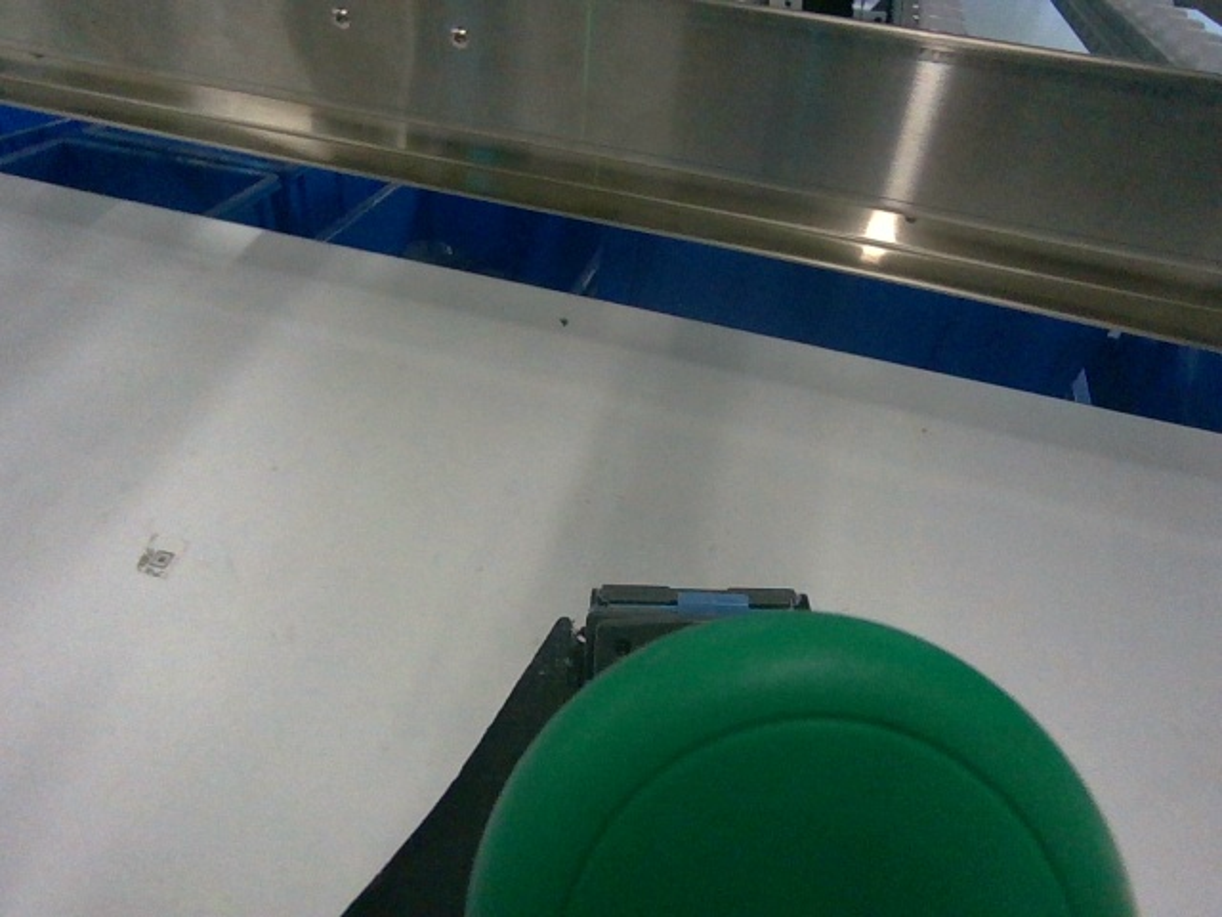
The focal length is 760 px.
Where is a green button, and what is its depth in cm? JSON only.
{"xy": [802, 784], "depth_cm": 6.0}
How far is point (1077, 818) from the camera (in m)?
0.061
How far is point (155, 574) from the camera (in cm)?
33.4
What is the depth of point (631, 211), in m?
0.360
